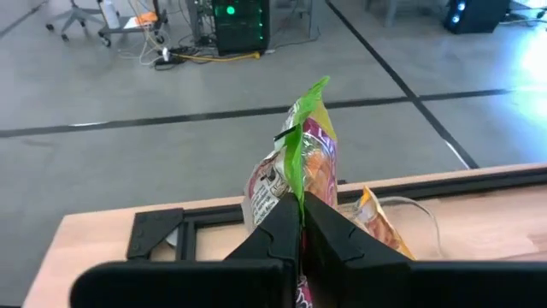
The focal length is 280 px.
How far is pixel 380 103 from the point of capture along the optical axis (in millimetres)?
2134

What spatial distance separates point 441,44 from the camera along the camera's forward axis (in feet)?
9.655

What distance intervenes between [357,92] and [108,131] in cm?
188.8

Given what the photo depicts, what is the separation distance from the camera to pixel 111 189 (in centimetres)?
155.3

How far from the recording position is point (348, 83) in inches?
92.39

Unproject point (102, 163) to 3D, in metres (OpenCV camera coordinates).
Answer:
(-1.066, 0.043, 1.692)

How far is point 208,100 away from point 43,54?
1.979m

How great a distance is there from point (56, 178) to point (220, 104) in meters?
1.141

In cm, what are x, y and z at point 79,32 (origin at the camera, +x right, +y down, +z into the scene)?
(-224.9, -143.0, 313.7)

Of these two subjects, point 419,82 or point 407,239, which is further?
point 419,82

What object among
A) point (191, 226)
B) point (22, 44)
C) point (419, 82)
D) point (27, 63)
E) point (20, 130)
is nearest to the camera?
point (191, 226)

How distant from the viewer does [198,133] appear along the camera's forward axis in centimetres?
190.1

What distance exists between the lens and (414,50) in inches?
111.60

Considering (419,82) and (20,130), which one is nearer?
(20,130)

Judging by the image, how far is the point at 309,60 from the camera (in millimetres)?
2662

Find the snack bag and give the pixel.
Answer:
[294,174]

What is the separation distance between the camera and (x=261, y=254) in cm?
6.0

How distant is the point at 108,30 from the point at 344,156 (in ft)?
9.084
